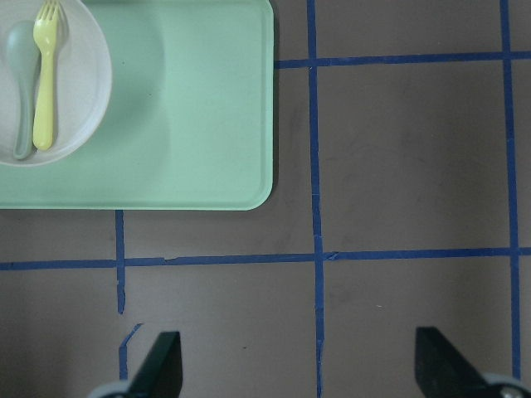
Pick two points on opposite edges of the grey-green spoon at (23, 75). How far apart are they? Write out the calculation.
True size ≈ 15.6 cm
Edge pixels: (23, 21), (23, 158)
Apparent size = 158 - 21 = 137 px
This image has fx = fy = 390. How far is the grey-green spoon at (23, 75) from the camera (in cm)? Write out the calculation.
Depth = focal length * true size / apparent size = 390 * 15.6 / 137 = 44.4 cm
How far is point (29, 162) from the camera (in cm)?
43.8
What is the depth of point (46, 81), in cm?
44.1
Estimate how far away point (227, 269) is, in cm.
47.6
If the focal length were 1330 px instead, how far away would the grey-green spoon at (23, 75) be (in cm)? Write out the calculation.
Depth = focal length * true size / apparent size = 1330 * 15.6 / 137 = 151.4 cm
